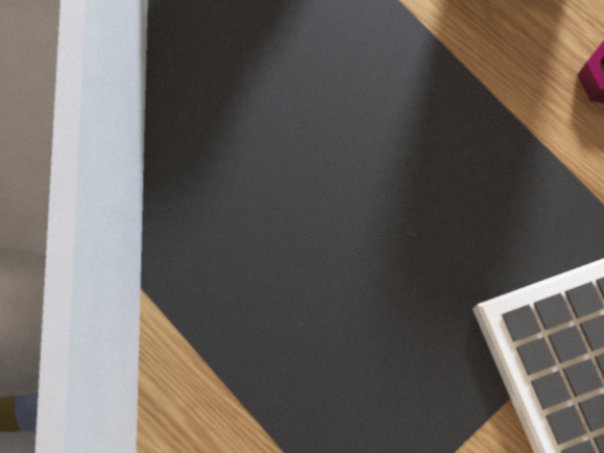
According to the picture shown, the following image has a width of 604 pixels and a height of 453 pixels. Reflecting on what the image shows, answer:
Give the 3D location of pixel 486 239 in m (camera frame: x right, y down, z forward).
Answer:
(0.104, 0.007, 0.547)

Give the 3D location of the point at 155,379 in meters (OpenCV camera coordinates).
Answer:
(-0.076, 0.080, 0.511)

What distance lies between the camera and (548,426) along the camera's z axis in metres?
0.50

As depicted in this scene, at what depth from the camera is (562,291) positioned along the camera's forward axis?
0.53m

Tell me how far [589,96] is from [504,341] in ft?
0.54

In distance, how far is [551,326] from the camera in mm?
516

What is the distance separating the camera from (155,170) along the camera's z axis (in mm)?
546

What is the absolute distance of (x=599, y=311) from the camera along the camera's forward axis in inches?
20.62

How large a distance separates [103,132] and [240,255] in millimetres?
172

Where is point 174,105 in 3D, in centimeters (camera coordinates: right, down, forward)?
(-7.3, -6.9, 55.9)

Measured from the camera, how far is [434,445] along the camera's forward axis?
50.9cm

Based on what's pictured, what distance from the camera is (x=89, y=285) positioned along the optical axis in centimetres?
33.6

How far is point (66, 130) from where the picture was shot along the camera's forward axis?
0.32 meters

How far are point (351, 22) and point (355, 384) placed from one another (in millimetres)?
217

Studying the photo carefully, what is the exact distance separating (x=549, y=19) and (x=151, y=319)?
30.0 cm

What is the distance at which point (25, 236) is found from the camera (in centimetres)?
52.7

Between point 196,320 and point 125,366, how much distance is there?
7.6 cm
